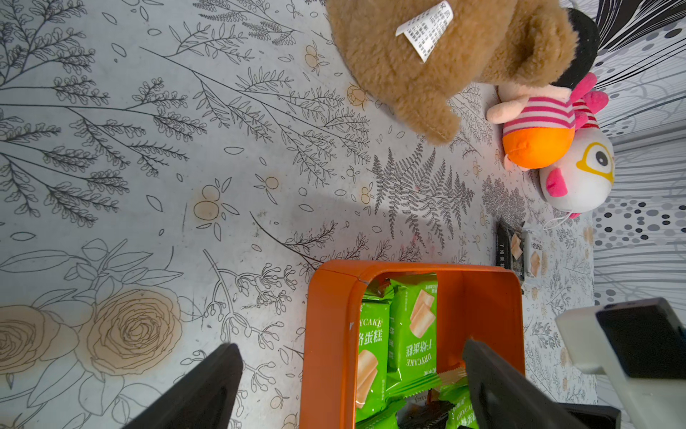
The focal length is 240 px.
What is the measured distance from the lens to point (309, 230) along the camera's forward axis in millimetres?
177

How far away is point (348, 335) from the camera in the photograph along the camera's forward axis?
0.12 meters

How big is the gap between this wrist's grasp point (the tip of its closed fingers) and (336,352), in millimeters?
41

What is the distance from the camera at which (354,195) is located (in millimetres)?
201

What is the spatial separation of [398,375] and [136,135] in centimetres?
21.0

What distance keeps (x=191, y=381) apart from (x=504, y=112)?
0.38 m

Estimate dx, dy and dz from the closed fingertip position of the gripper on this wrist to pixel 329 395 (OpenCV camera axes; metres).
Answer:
(-0.010, 0.043, 0.039)

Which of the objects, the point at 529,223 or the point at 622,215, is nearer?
the point at 529,223

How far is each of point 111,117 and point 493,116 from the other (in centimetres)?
37.5

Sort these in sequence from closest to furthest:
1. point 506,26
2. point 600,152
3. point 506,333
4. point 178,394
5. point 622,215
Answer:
1. point 178,394
2. point 506,26
3. point 506,333
4. point 600,152
5. point 622,215

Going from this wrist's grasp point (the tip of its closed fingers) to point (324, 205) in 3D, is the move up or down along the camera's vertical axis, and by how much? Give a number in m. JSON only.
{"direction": "up", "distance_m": 0.058}

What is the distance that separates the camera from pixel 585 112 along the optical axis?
14.65 inches

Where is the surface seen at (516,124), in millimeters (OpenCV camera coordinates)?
(219, -110, 312)

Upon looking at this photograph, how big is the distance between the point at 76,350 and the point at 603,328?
262 mm

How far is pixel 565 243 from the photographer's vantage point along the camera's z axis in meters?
0.45

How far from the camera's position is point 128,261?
0.12 metres

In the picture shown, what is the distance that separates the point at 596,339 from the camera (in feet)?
0.43

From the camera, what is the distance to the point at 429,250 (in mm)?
245

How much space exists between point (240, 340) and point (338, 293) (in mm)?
68

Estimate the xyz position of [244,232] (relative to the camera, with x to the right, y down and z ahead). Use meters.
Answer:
(-0.065, 0.010, 0.153)

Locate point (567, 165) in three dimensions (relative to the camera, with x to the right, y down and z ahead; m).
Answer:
(0.314, -0.067, 0.344)

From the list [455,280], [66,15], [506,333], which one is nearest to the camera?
[66,15]

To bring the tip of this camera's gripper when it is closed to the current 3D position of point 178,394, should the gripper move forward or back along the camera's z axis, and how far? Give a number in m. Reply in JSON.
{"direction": "back", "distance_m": 0.029}

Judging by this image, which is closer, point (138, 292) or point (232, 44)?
point (138, 292)

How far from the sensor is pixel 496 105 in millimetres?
316

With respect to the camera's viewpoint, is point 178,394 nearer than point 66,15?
Yes

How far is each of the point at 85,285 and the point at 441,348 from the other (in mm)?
267
